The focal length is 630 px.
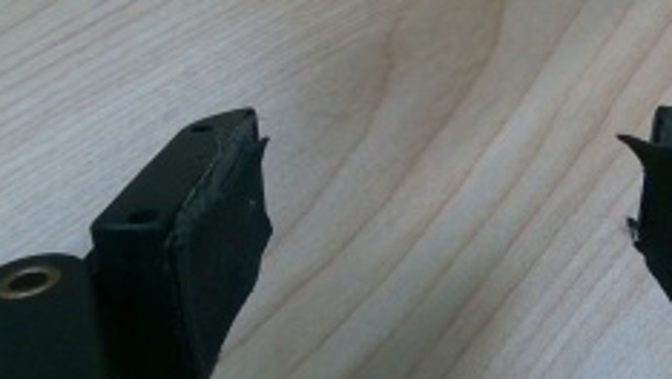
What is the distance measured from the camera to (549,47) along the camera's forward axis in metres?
0.150

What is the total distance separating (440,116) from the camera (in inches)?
5.62

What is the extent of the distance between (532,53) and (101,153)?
0.102m

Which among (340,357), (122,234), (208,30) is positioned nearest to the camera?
(122,234)

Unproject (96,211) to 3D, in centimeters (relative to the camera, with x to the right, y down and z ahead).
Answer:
(-4.8, 0.4, 13.3)

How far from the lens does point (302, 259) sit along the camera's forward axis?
131mm

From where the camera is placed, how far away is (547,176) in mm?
139

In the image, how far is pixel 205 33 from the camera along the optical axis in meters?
0.147

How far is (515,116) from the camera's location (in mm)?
143

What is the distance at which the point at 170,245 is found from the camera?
7.4 cm

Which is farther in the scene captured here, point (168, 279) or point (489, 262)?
point (489, 262)

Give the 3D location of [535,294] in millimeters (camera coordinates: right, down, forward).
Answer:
(43, 22, 130)

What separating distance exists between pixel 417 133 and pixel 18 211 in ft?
0.274

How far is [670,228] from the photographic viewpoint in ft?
0.291

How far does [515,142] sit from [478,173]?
0.041 feet

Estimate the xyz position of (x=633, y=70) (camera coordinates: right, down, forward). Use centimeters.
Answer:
(7.5, -3.0, 14.9)

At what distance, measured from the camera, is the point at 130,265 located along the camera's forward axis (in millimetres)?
75

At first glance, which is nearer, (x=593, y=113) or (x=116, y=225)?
(x=116, y=225)

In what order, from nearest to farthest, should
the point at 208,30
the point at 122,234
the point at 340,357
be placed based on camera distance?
1. the point at 122,234
2. the point at 340,357
3. the point at 208,30

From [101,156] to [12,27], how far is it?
0.124 feet

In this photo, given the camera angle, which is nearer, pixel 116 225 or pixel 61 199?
pixel 116 225

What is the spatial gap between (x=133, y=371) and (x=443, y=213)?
0.244 ft

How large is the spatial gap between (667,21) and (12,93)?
158mm
